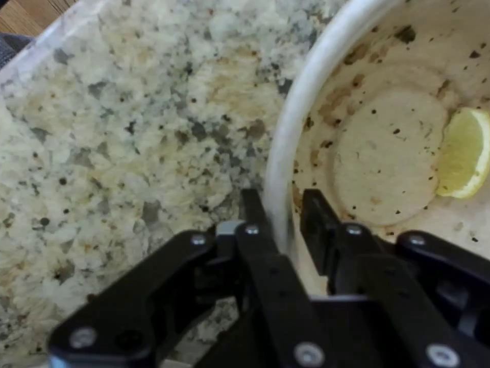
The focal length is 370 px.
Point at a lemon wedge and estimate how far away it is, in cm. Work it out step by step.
Pixel: (467, 154)
Endpoints: (457, 198), (476, 109)
Size in pixels = sqrt((476 - 457)^2 + (198 - 109)^2) = 91 px
Real size: about 4.7 cm
Distance from the camera = focal length * real size / size in pixels = 370 * 4.7 / 91 = 19.1 cm
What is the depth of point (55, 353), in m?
0.075
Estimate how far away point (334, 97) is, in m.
0.184
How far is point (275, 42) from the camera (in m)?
0.189
